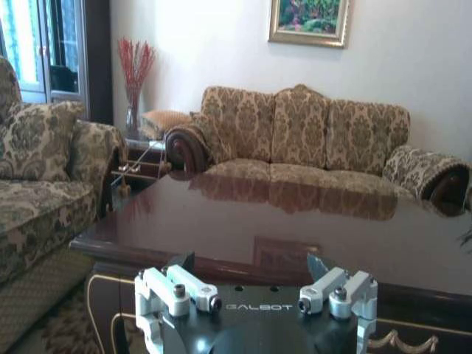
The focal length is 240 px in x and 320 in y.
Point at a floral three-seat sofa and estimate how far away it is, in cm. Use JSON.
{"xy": [310, 141], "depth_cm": 237.7}
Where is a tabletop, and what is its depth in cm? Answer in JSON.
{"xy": [295, 237], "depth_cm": 86.1}
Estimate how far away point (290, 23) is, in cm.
254.9
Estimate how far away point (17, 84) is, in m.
1.565
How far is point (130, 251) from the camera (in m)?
0.707
